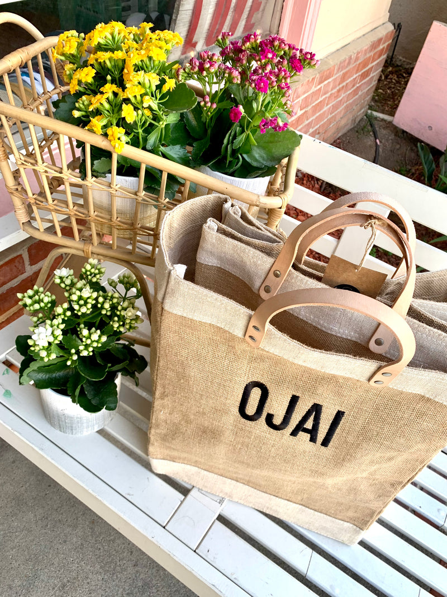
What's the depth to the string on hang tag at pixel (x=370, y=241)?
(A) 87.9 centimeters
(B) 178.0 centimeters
A
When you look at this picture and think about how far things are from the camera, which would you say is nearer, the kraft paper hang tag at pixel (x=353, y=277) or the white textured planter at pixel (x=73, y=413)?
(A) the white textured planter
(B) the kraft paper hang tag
B
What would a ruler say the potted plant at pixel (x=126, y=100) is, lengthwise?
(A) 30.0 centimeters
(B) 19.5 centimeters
A
